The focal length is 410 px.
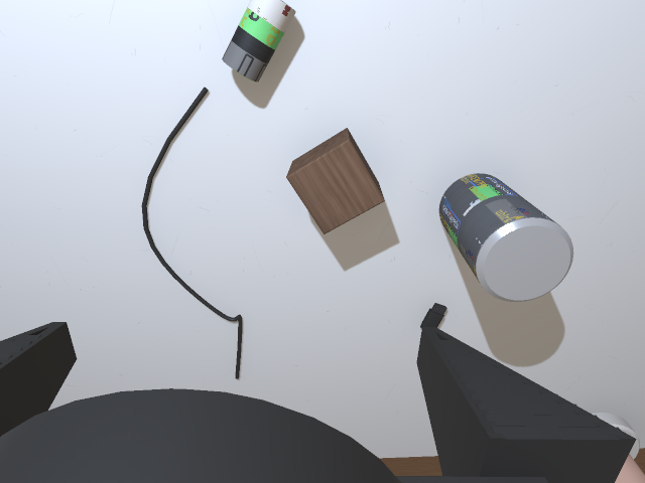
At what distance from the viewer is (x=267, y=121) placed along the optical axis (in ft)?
1.21

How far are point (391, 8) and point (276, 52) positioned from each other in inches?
3.89

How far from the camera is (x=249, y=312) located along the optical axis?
1.486 ft

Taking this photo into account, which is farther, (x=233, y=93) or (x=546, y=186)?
(x=546, y=186)

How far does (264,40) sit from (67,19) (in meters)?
0.17

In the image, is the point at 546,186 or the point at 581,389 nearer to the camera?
the point at 546,186

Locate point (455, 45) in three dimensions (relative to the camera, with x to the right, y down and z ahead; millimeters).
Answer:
(109, -161, 339)

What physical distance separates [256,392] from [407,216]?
28.3cm

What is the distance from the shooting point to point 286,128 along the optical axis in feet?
1.21

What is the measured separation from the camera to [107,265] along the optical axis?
0.43 metres

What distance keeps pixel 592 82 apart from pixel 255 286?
0.36 meters

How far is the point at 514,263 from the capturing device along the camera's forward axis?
28.4 centimetres

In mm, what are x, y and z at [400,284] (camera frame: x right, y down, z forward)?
(82, 45, 433)

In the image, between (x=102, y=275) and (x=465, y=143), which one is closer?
(x=465, y=143)

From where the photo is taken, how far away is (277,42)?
323mm

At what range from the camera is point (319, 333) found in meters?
0.46

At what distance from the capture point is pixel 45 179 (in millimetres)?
396
